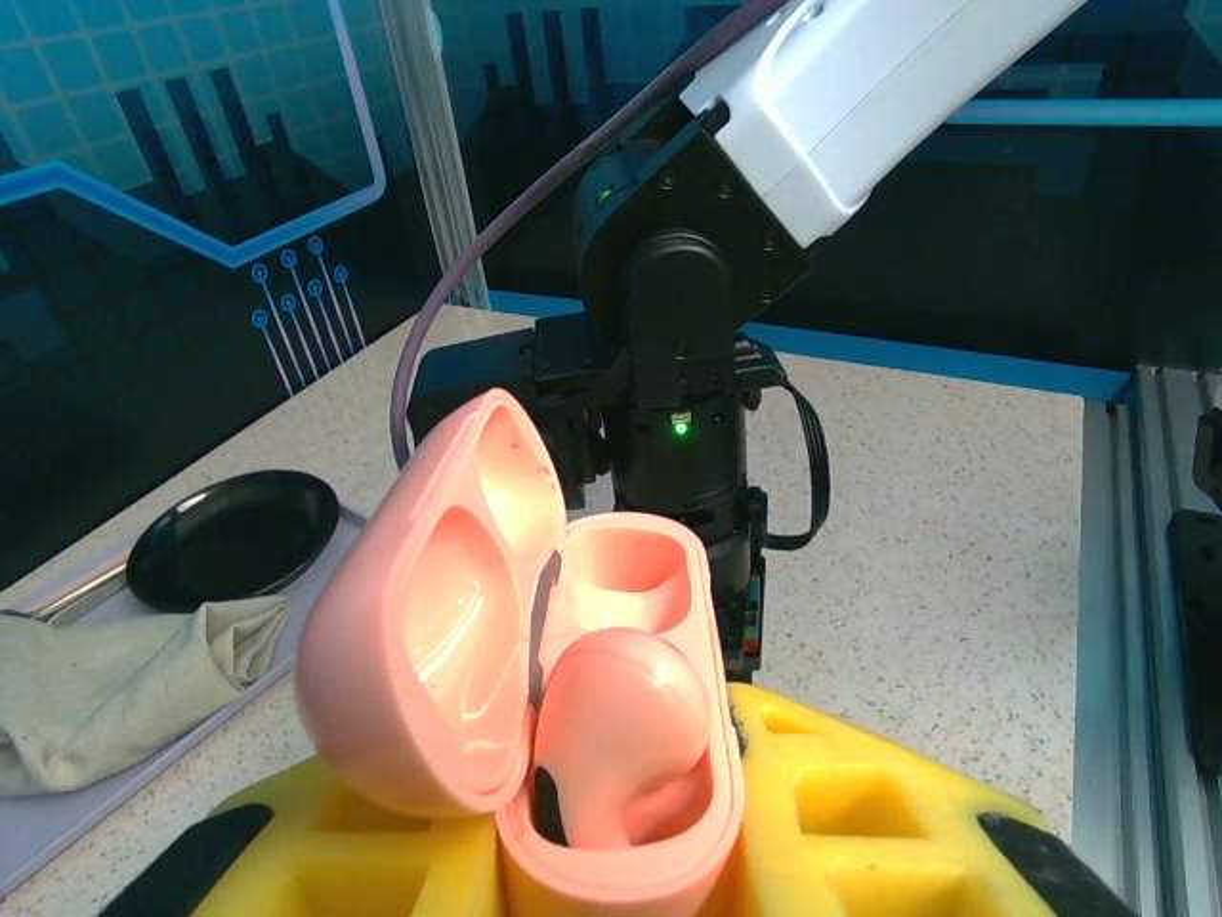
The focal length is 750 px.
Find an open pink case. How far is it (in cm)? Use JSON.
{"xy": [440, 631], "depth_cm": 6.3}
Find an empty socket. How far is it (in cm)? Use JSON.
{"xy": [631, 574], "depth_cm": 10.1}
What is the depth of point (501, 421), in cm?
9.2
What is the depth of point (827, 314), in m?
0.757
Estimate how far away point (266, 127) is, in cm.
67.9
